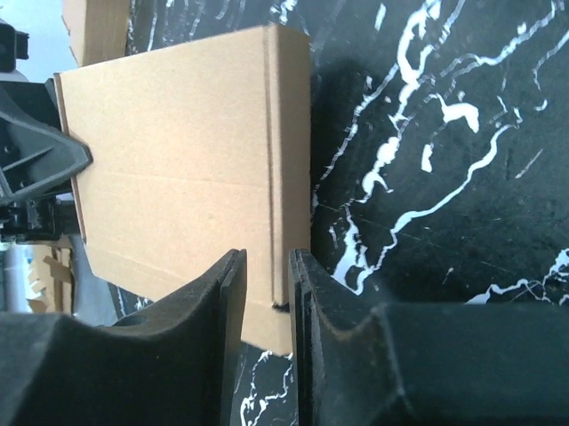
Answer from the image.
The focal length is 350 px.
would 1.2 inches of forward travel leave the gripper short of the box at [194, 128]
yep
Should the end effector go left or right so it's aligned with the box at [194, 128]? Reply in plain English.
I'm going with left.
